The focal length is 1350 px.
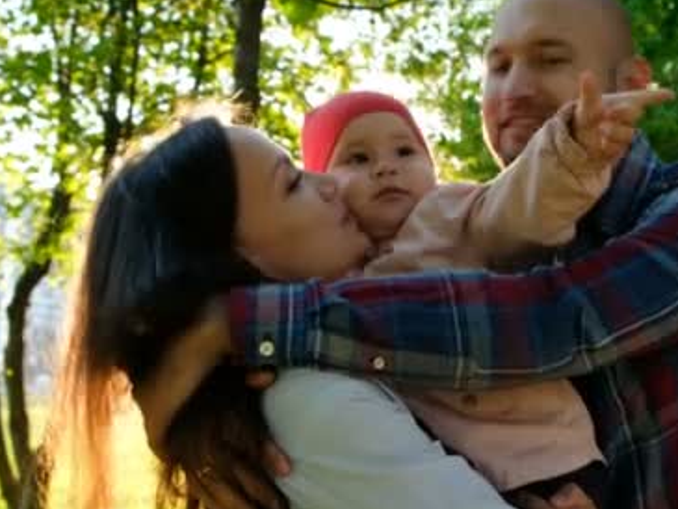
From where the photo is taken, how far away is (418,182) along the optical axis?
2192mm

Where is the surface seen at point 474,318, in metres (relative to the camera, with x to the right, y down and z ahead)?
(0.18, 0.08, 1.77)

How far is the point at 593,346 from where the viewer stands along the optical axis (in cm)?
178

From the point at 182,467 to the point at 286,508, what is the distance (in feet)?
0.65

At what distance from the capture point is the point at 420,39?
29.5ft

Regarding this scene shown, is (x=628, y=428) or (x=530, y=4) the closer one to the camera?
(x=628, y=428)

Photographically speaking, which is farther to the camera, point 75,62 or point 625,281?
point 75,62

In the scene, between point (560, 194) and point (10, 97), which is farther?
point (10, 97)

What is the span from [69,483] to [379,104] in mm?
805

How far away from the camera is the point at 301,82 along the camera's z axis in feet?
29.3

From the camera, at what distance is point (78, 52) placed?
948 centimetres

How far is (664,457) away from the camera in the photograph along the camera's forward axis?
6.14 feet

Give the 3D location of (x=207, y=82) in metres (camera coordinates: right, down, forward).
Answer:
(-0.96, -1.26, 9.96)

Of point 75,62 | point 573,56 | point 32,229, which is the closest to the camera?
point 573,56

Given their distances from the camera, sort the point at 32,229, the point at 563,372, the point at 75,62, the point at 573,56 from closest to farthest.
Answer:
the point at 563,372 < the point at 573,56 < the point at 75,62 < the point at 32,229

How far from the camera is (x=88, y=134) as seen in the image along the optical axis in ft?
33.0

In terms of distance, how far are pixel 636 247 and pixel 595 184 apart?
15 cm

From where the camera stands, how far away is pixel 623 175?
208 cm

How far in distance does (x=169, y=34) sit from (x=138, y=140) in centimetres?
772

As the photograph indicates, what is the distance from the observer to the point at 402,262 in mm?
1970

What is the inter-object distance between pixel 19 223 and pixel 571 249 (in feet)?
40.0

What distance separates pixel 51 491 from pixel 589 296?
1.32 meters

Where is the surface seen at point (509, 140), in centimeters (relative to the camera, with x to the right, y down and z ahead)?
(28, -19, 223)
